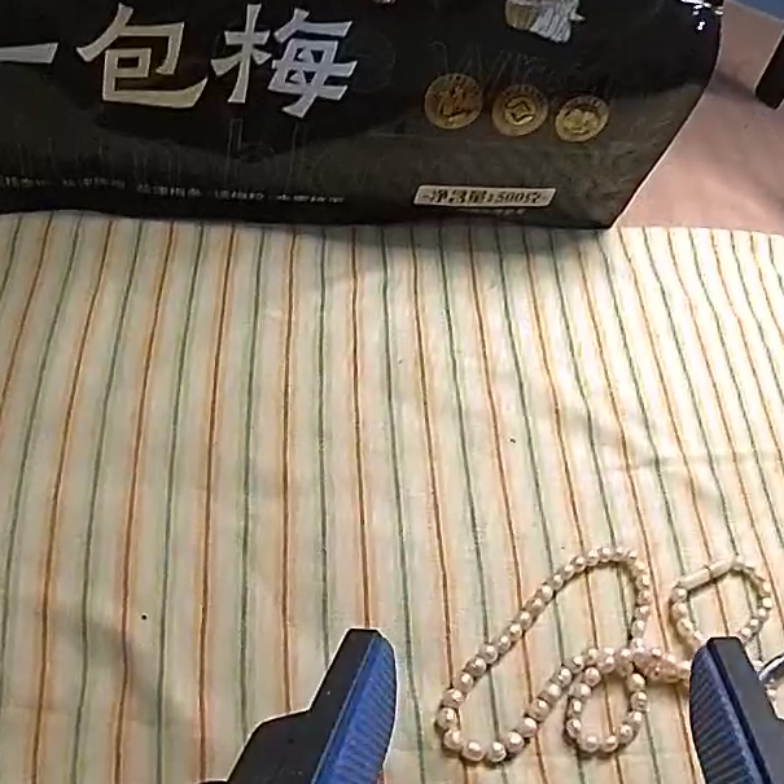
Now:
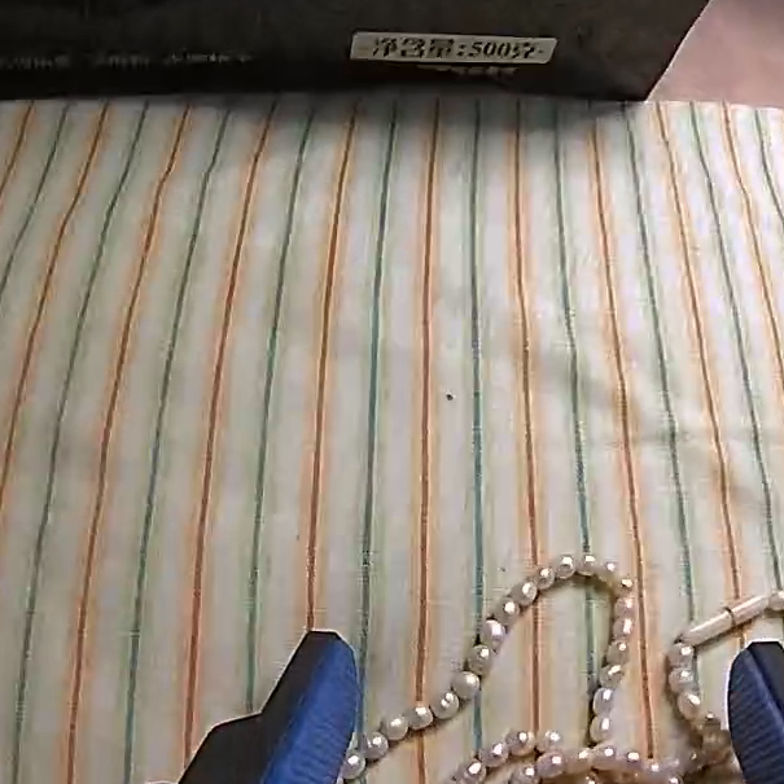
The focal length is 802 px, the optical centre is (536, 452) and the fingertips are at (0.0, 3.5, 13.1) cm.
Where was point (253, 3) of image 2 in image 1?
[353, 161]
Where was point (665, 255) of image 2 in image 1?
[638, 341]
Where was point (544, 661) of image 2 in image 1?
[596, 606]
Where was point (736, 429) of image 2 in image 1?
[697, 456]
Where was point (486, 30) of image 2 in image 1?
[509, 184]
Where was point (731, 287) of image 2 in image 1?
[684, 360]
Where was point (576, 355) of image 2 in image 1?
[589, 411]
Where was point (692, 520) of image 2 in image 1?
[676, 515]
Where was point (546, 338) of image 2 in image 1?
[568, 401]
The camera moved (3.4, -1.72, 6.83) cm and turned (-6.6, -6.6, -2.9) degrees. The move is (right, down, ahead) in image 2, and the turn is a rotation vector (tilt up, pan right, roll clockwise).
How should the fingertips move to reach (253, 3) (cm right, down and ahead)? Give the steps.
In image 1: (353, 161)
Lens distortion: too large to triangulate
Depth ≈ 13.8 cm
Right of the camera ≈ -5.8 cm
Down from the camera ≈ -9.2 cm
Offset = (right, down, depth) − fingertips = (-5.8, -9.2, 13.8) − (0.0, 3.5, 13.1) = (-5.8, -12.7, 0.7) cm
If I closed now, would that point be between the fingertips? no
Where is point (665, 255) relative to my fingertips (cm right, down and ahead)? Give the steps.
In image 1: (638, 341)
Lens distortion: small
With the camera's turn undone = (638, 341) rotated by (6.6, 6.6, 2.9) degrees = (745, 249)
Parallax in x = 745 − 665 = 80 px
Pixels from centre = 745 − 536 = 209 px
Depth = (focal length × move right − pixels from centre × move ahead) ÷ parallax = (802 × 3.4 − 209 × 6.83) ÷ 80 = (2726.8 − 1427.47) ÷ 80 = 1299.33 ÷ 80 = 16.2 cm
Right of the camera ≈ 2.7 cm
Down from the camera ≈ -4.1 cm
Offset = (right, down, depth) − fingertips = (2.7, -4.1, 16.2) − (0.0, 3.5, 13.1) = (2.7, -7.6, 3.1) cm
If I closed now, would that point be between the fingertips? no
